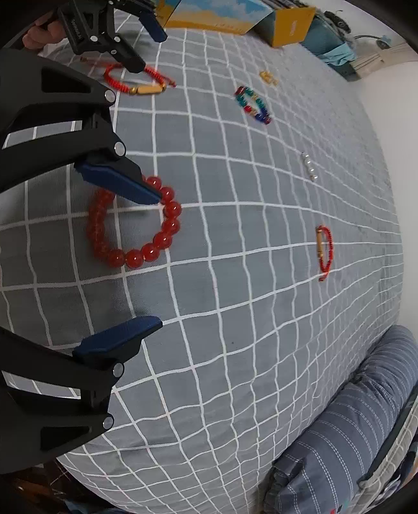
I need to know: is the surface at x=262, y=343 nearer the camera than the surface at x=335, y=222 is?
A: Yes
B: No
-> A
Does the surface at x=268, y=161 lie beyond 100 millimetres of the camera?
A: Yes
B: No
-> A
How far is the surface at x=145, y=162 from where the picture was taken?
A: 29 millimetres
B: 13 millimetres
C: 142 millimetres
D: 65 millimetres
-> C
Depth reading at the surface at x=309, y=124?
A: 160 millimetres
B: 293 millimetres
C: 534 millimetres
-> B
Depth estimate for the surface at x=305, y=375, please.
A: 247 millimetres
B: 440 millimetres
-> A
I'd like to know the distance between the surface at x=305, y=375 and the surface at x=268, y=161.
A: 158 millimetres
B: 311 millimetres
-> B
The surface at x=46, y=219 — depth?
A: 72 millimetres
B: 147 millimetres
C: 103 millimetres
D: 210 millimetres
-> C
